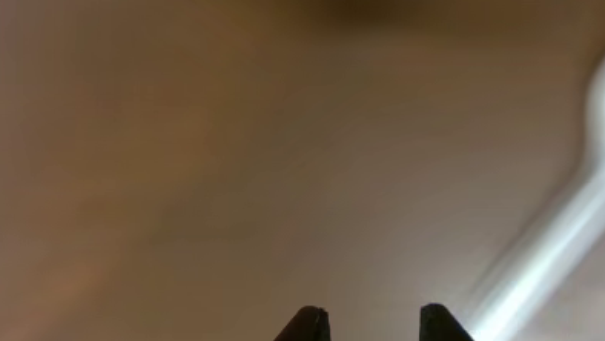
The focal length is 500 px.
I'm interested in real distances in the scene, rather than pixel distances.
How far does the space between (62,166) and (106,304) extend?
2.82 inches

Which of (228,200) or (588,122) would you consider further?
(228,200)

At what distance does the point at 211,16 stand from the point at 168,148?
62 mm

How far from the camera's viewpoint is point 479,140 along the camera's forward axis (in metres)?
0.182

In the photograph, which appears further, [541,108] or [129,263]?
[129,263]

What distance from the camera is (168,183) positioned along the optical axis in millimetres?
236

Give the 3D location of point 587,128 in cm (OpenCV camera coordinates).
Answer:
(10.3, -1.5, 16.7)

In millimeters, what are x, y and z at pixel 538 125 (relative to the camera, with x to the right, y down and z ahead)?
(87, -17, 174)

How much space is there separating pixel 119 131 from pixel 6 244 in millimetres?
97

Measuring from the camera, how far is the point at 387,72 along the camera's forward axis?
0.190 metres

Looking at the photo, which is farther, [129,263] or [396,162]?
[129,263]

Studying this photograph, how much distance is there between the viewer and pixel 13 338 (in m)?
0.291

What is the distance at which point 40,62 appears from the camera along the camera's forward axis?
24.7 centimetres

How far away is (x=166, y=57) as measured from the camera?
223 mm

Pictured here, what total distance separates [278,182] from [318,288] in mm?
49

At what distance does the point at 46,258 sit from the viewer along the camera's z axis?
0.271 metres

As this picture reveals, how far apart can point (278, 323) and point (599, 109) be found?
16.1 centimetres

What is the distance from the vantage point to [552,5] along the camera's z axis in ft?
0.538

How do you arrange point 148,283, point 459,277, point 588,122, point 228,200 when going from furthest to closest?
point 148,283
point 228,200
point 459,277
point 588,122

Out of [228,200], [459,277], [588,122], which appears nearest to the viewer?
[588,122]

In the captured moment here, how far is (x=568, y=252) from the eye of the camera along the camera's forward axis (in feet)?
0.583

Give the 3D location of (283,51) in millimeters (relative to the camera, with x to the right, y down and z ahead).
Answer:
(-7, -48, 204)
